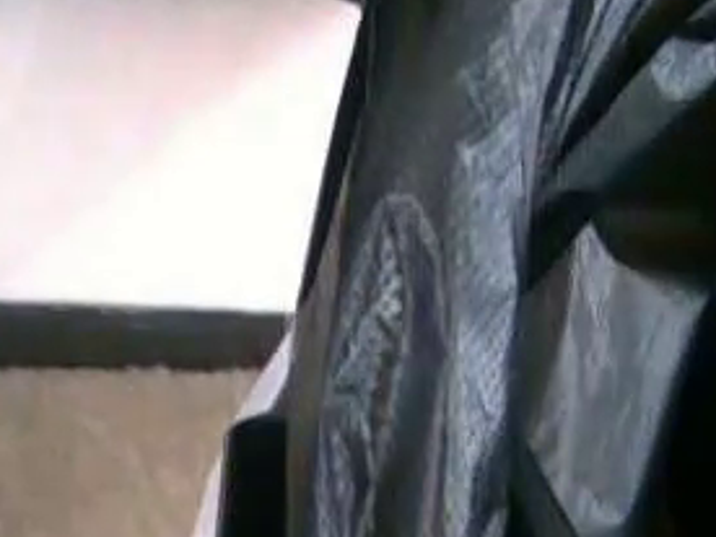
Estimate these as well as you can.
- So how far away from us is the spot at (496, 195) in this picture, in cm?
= 9.1
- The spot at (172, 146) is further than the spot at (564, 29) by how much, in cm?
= 35.1
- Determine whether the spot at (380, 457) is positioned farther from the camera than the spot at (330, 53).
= no
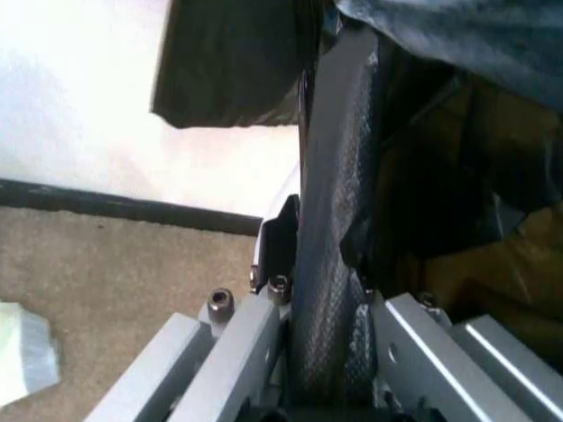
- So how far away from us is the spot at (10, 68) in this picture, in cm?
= 30.8
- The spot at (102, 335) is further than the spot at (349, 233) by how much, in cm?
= 37.2
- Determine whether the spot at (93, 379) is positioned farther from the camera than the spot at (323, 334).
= yes
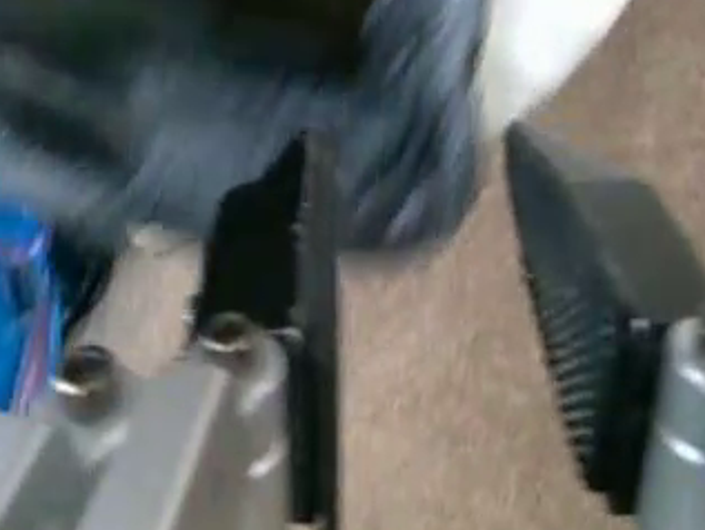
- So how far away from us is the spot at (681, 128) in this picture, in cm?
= 47.0
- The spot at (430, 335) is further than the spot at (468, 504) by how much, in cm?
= 6.9
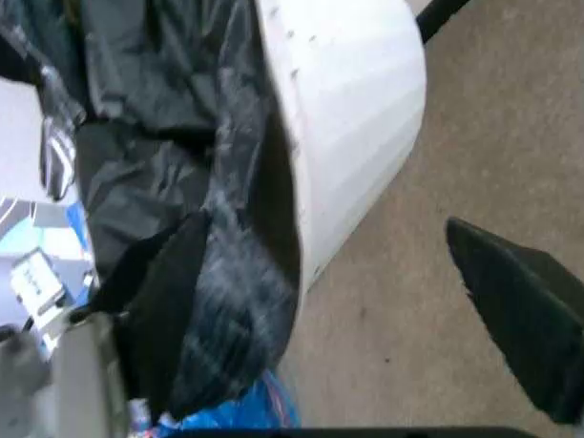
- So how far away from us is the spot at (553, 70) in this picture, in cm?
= 43.8
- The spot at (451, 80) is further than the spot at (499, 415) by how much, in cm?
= 10.4
